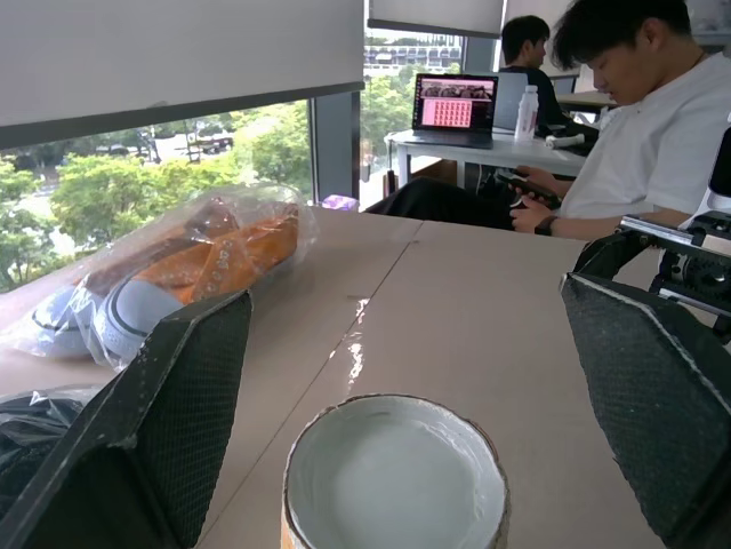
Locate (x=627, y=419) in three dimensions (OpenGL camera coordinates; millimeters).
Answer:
(45, -25, -77)

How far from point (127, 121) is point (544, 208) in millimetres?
908

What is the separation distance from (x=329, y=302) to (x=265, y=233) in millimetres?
105

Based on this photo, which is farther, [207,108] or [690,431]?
[207,108]

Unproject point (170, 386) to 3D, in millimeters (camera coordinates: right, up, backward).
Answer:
(-28, -16, -64)

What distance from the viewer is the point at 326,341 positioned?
425 millimetres

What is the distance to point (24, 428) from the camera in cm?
23.3

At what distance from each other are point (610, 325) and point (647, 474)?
2.5 cm

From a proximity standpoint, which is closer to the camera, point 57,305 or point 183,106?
point 57,305

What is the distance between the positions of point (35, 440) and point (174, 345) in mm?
228

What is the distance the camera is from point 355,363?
0.397m

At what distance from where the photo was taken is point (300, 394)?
0.362m

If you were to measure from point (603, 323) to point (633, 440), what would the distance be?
2.1cm

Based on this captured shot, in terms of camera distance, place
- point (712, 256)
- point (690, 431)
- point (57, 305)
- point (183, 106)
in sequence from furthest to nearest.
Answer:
1. point (183, 106)
2. point (57, 305)
3. point (712, 256)
4. point (690, 431)

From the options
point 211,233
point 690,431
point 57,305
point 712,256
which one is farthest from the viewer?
point 211,233

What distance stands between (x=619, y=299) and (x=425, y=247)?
54.5 centimetres

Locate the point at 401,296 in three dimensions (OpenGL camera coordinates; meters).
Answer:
(0.039, -0.025, -0.503)

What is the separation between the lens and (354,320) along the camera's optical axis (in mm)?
457

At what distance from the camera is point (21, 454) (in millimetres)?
223

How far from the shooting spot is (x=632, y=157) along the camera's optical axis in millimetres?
906

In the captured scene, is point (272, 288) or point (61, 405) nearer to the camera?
point (61, 405)

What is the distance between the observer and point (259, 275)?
0.479 metres

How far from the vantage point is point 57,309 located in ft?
1.225
